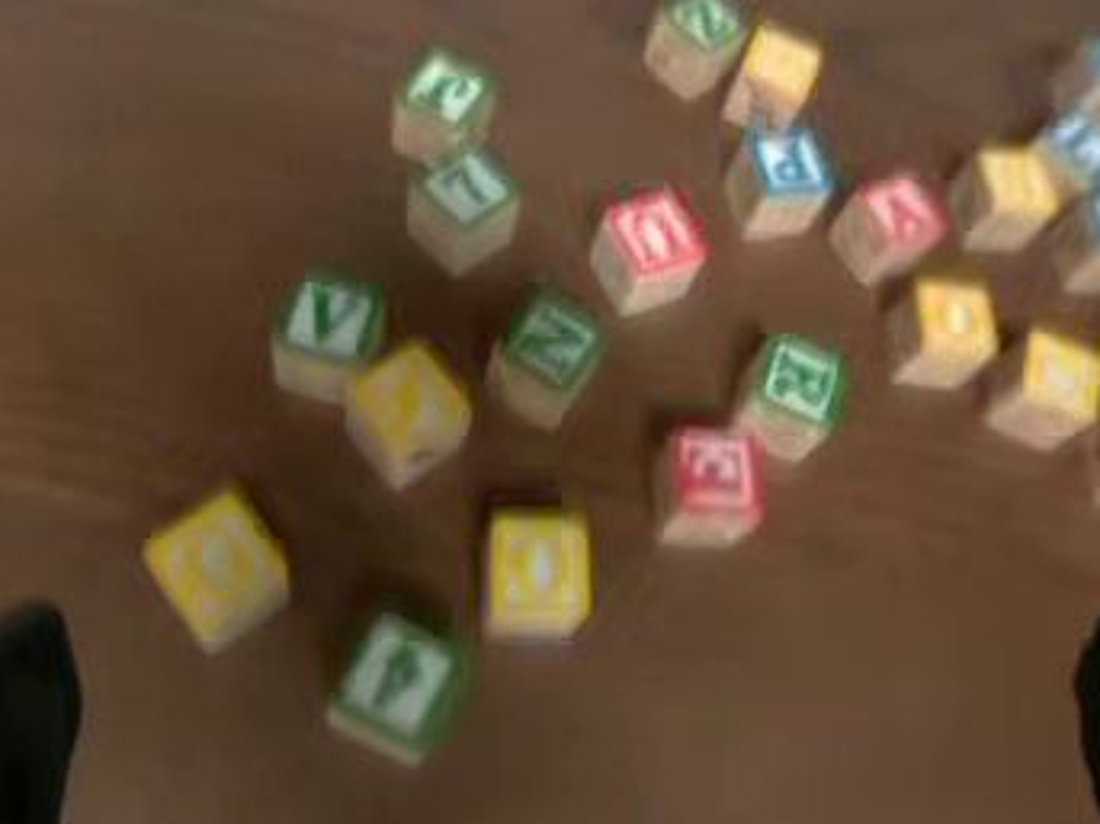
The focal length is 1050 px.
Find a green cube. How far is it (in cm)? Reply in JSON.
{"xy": [399, 678], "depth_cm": 29.6}
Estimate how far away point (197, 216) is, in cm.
38.8
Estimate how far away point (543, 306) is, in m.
0.36
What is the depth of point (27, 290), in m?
0.36
